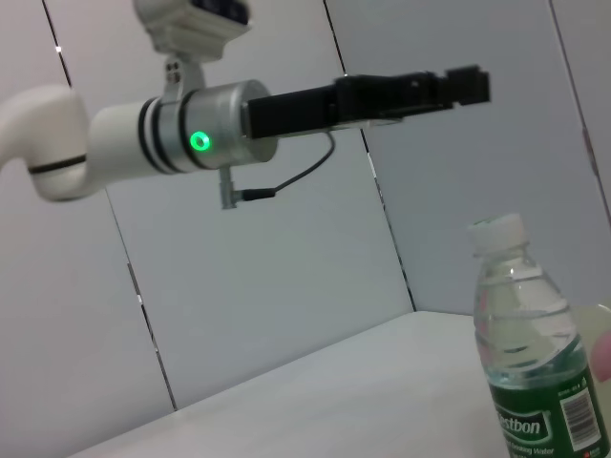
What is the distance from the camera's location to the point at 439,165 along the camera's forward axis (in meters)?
0.79

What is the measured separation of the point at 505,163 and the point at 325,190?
30.7 cm

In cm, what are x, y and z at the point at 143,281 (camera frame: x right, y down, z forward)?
(-23.4, 7.0, 80.4)

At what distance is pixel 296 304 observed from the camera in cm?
88.2

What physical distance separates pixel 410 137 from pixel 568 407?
1.805 feet

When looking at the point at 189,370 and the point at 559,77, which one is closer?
the point at 559,77

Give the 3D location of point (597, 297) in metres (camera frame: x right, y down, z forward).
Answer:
(0.303, 0.071, 0.622)

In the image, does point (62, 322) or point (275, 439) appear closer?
point (275, 439)

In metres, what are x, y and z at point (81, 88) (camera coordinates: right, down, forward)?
(-0.311, -0.192, 0.787)

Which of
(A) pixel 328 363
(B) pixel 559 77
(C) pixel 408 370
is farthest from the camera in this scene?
(A) pixel 328 363

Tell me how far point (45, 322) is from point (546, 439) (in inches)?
25.12

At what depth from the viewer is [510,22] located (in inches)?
24.27

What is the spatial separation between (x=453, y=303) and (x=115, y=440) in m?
0.50

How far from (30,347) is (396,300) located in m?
0.54

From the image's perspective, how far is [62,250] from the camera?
0.77 meters

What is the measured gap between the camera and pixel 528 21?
596 mm

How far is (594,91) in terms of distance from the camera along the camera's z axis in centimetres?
55.3

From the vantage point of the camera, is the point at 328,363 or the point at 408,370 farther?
the point at 328,363

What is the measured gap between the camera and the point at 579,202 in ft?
1.99

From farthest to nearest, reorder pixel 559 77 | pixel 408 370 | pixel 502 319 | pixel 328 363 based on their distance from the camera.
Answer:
pixel 328 363
pixel 408 370
pixel 559 77
pixel 502 319

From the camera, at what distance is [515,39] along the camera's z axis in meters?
0.62

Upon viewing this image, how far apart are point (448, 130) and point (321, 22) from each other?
309mm

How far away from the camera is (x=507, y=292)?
0.34m
